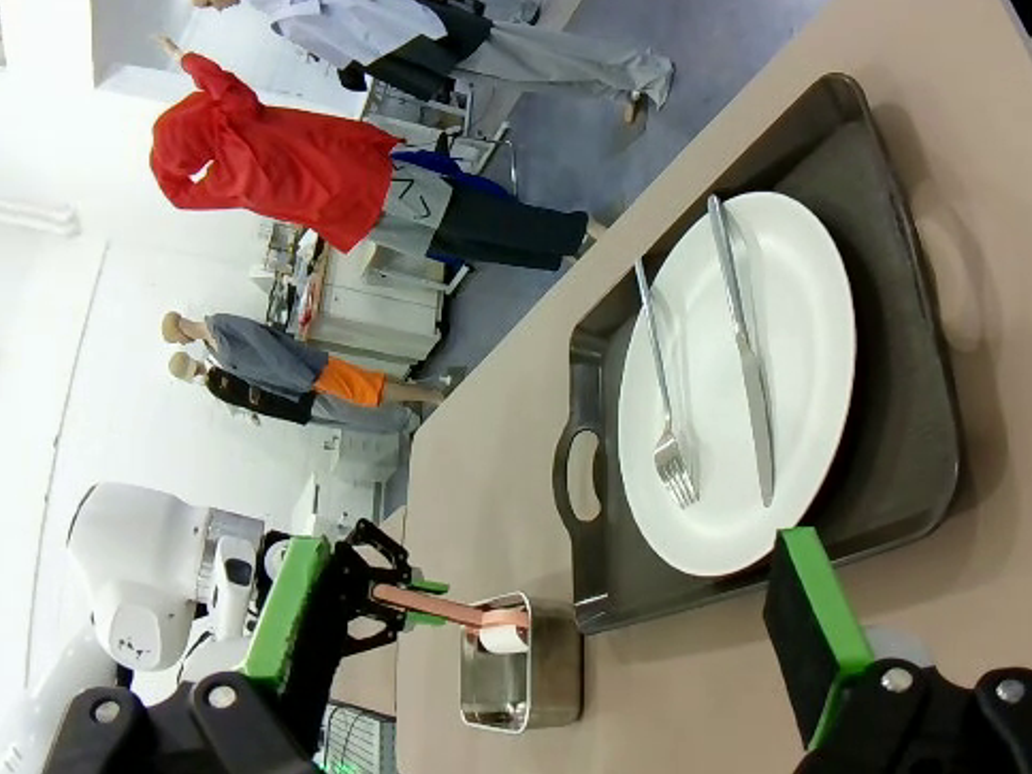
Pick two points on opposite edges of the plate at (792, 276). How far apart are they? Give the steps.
True size ≈ 25.2 cm
Opposite edges: (705, 574), (768, 193)
Size in the image = sqrt((768 - 705)^2 + (574 - 193)^2) = 386 px
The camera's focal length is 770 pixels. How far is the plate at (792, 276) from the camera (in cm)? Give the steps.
Distance from the camera = focal length * true size / size in the image = 770 * 25.2 / 386 = 50.3 cm
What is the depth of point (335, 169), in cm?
250.3
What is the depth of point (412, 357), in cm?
498.7
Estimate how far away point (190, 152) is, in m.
2.250
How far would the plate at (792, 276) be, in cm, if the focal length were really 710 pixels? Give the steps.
Distance from the camera = focal length * true size / size in the image = 710 * 25.2 / 386 = 46.4 cm
